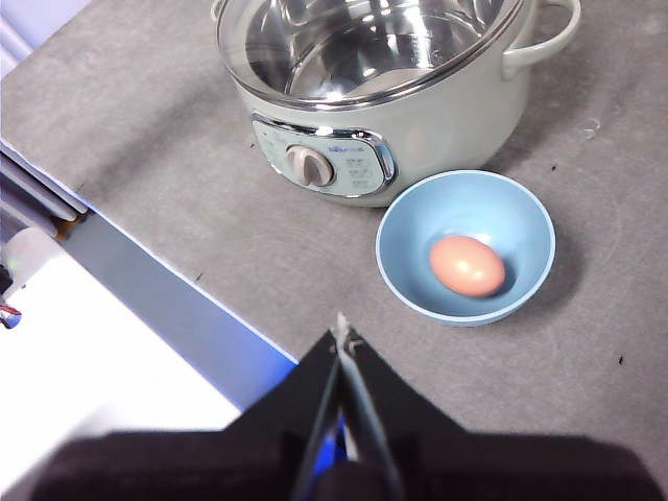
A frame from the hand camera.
To help someone find the egg at <464, 265>, should I tell them to look right of the lid in the image?
1. no
2. yes
2
If the lid were spun around to face directly toward the egg at <464, 265>, which side of the picture would it be facing, right or left?
1. left
2. right
2
